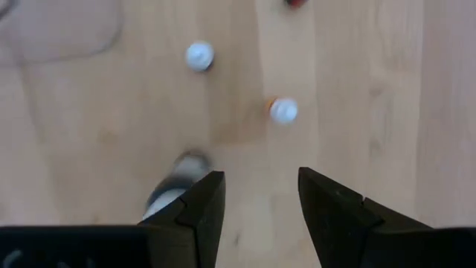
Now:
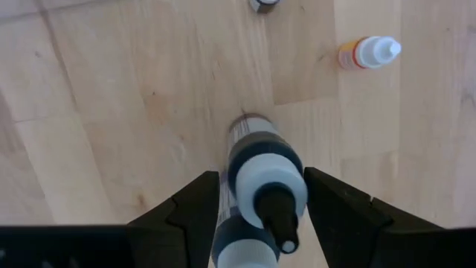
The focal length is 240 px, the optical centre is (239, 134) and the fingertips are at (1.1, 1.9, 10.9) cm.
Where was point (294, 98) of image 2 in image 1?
[228, 140]
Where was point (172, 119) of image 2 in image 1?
[126, 153]
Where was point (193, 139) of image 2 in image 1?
[143, 172]
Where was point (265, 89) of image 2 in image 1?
[204, 132]
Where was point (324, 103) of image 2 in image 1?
[254, 146]
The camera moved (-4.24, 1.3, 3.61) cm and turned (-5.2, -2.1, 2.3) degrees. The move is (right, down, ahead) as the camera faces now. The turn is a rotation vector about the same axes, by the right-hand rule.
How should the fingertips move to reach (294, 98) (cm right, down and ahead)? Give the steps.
Match in image 1: (228, 140)
Lens distortion: small
With the camera's turn undone = (228, 140) rotated by (5.2, 2.1, -2.3) degrees = (237, 118)
Shift in x = 237 - 294 = -57 px
Pixels from centre = 237 - 239 = -2 px
Depth = (focal length * move right - pixels from centre * move ahead) / shift = (240 * (-4.24) - (-2) * 3.61) / (-57) = (-1017.6 - (-7.22)) / (-57) = -1010.38 / (-57) = 17.7 cm
Right of the camera = (x - centre x) * depth / focal length = (294 - 239) * 17.7 / 240 = 4.1 cm
Down from the camera = (y - centre y) * depth / focal length = (98 - 134) * 17.7 / 240 = -2.7 cm
Offset = (right, down, depth) - fingertips = (4.1, -2.7, 17.7) - (1.1, 1.9, 10.9) = (3.0, -4.6, 6.8) cm
Would closing now pinch that exact spot? no
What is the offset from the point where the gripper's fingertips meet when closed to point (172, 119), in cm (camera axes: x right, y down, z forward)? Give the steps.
Match in image 1: (126, 153)
Lens distortion: small
With the camera's turn undone = (126, 153) rotated by (5.2, 2.1, -2.3) degrees = (137, 135)
Shift in x = 137 - 172 = -35 px
Pixels from centre = 137 - 239 = -102 px
Depth = (focal length * move right - pixels from centre * move ahead) / shift = (240 * (-4.24) - (-102) * 3.61) / (-35) = (-1017.6 - (-368.22)) / (-35) = -649.38 / (-35) = 18.6 cm
Right of the camera = (x - centre x) * depth / focal length = (172 - 239) * 18.6 / 240 = -5.2 cm
Down from the camera = (y - centre y) * depth / focal length = (119 - 134) * 18.6 / 240 = -1.2 cm
Offset = (right, down, depth) - fingertips = (-5.2, -1.2, 18.6) - (1.1, 1.9, 10.9) = (-6.3, -3.1, 7.7) cm
Would closing now pinch that exact spot? no
